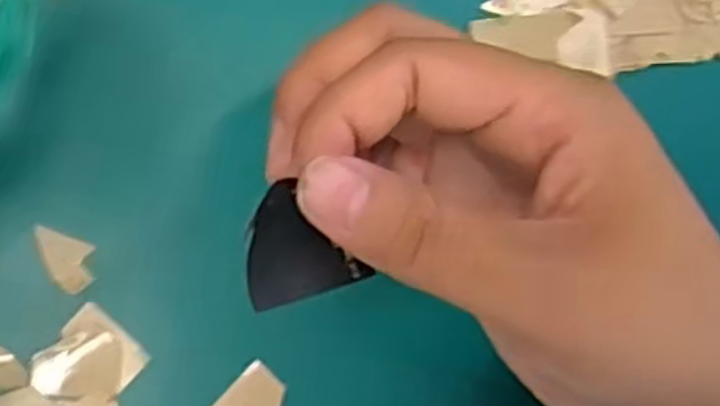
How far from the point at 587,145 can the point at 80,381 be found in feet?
0.631

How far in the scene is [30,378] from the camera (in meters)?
0.305

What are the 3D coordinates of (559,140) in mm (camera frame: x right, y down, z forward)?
(43, -14, 207)

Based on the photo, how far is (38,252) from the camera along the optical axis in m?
0.307

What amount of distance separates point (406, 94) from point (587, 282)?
5.5cm

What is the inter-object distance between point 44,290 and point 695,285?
205 millimetres

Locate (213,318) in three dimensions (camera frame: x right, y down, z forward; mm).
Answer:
(-51, 40, 317)

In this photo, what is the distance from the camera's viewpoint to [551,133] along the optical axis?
0.679ft

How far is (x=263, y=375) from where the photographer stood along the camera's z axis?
31.9 centimetres

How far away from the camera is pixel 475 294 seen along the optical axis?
0.632ft

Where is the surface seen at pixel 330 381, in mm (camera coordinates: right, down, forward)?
(-11, 63, 326)

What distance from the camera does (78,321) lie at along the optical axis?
0.310 m

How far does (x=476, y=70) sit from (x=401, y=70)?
1.7 cm

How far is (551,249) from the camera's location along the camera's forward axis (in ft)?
0.650

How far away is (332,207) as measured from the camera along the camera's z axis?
0.192 meters

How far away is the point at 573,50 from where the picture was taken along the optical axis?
0.335 meters

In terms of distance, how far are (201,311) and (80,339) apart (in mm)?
42
